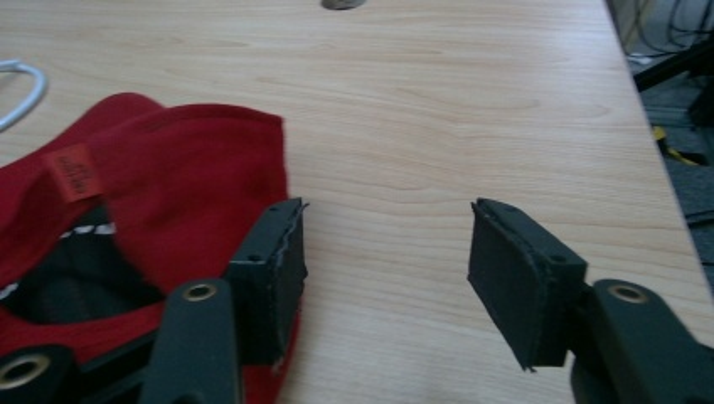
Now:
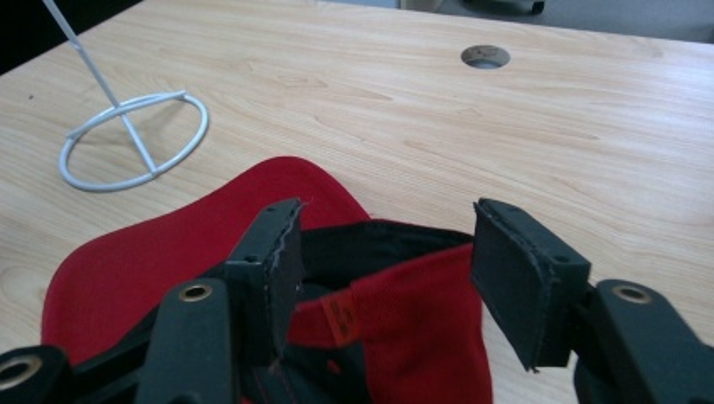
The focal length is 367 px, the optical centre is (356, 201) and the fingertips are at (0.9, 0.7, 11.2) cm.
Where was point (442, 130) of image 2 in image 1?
[295, 64]
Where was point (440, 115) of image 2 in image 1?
[294, 52]
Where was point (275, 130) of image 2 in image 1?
[122, 86]
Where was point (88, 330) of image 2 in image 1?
out of view
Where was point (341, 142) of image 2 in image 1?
[192, 87]
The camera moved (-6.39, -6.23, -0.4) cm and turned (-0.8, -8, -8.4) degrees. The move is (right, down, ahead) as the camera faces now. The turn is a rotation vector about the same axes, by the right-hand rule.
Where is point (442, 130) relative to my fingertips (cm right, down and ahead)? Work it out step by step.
Match in image 1: (295, 64)
Lens distortion: small
Without the rotation = (295, 64) rotated by (0.8, 8, 8.4) degrees = (367, 56)
Disparity in x = 367 - 442 = -75 px
Pixels from centre = 367 - 356 = 11 px
Depth = (focal length * move right - pixels from centre * move ahead) / disparity = (367 * (-6.39) - 11 * (-0.4)) / (-75) = (-2345.13 - (-4.4)) / (-75) = -2340.73 / (-75) = 31.2 cm
Right of the camera = (x - centre x) * depth / focal length = (442 - 356) * 31.2 / 367 = 7.3 cm
Down from the camera = (y - centre y) * depth / focal length = (130 - 201) * 31.2 / 367 = -6.0 cm
From the fingertips = (right, down, depth) - fingertips = (7.3, -6.0, 31.2) - (0.9, 0.7, 11.2) = (6.4, -6.7, 20.0) cm
Is that point where the fingertips would close? no
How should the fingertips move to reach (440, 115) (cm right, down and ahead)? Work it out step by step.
Match in image 1: (294, 52)
Lens distortion: small
Without the rotation = (294, 52) rotated by (0.8, 8, 8.4) degrees = (368, 44)
Disparity in x = 368 - 440 = -72 px
Pixels from centre = 368 - 356 = 12 px
Depth = (focal length * move right - pixels from centre * move ahead) / disparity = (367 * (-6.39) - 12 * (-0.4)) / (-72) = (-2345.13 - (-4.8)) / (-72) = -2340.33 / (-72) = 32.5 cm
Right of the camera = (x - centre x) * depth / focal length = (440 - 356) * 32.5 / 367 = 7.4 cm
Down from the camera = (y - centre y) * depth / focal length = (115 - 201) * 32.5 / 367 = -7.6 cm
From the fingertips = (right, down, depth) - fingertips = (7.4, -7.6, 32.5) - (0.9, 0.7, 11.2) = (6.5, -8.3, 21.3) cm
Is that point where the fingertips would close? no
